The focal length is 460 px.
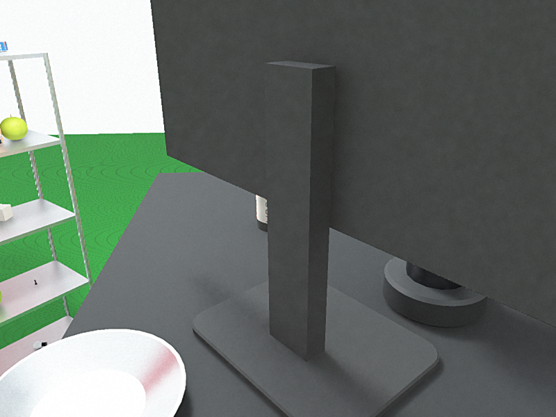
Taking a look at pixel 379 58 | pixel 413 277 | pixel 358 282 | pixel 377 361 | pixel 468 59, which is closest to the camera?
pixel 468 59

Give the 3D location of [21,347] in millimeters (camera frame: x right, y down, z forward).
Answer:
(-1010, 547, 1824)

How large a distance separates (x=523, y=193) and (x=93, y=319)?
45.3 centimetres

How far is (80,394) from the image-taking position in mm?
415

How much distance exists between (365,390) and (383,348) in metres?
0.061

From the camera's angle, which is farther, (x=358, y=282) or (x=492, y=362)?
(x=358, y=282)

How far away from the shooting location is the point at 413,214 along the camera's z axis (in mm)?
334

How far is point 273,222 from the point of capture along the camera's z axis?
0.422 meters

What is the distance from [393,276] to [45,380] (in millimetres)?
371

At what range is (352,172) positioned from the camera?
36.7cm

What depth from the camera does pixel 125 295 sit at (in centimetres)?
56.5

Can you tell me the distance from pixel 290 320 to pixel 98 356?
7.54 inches

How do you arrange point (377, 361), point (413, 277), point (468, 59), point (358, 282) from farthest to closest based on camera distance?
1. point (358, 282)
2. point (413, 277)
3. point (377, 361)
4. point (468, 59)

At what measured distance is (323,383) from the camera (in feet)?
1.367

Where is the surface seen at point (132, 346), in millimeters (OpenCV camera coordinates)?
(-143, 136, 456)

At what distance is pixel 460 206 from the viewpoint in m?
0.303

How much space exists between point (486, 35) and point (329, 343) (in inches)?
12.50

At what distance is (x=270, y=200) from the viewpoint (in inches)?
16.38

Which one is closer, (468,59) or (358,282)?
(468,59)

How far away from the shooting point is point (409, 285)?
0.517 m

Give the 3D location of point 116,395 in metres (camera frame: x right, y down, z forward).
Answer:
(-0.145, 0.167, 0.414)

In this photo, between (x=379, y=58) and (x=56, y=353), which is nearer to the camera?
(x=379, y=58)

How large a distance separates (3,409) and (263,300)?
0.266 meters
